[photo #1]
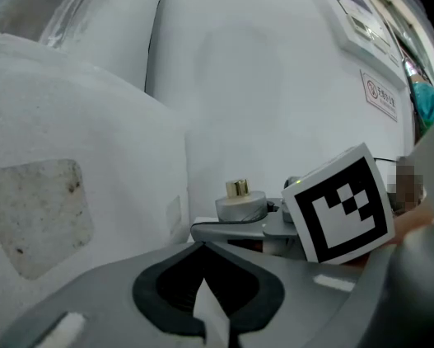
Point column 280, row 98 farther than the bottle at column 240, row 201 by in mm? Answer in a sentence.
Point column 280, row 98 is farther from the camera than the bottle at column 240, row 201 by 105 mm.
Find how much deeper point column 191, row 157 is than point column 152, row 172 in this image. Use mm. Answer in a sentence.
With point column 152, row 172 set to zero depth, point column 191, row 157 sits at 132 mm.
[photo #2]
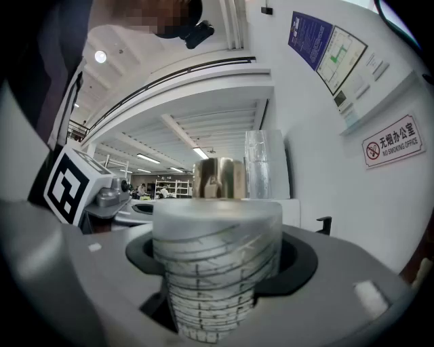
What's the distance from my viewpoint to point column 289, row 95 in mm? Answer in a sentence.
The range from the camera to point column 289, row 95 is 707 mm.
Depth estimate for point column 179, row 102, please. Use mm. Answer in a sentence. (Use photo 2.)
The photo places point column 179, row 102 at a depth of 1270 mm.
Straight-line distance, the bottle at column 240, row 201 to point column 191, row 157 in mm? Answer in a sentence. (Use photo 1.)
In the real scene, the bottle at column 240, row 201 and point column 191, row 157 are separated by 170 mm, point to point.
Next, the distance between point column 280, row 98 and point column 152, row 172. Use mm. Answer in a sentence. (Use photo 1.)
The Euclidean distance from point column 280, row 98 to point column 152, row 172 measures 295 mm.
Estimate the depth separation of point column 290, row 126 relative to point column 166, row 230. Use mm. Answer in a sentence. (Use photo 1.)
The depth gap between point column 166, row 230 and the farther point column 290, row 126 is 82 mm.
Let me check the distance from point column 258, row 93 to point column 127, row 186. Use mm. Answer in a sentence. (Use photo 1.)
The 3D distance between point column 258, row 93 and point column 127, row 186 comes to 295 mm.
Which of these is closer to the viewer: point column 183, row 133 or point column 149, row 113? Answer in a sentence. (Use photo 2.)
Depth-wise, of point column 183, row 133 and point column 149, row 113, the nearer is point column 149, row 113.
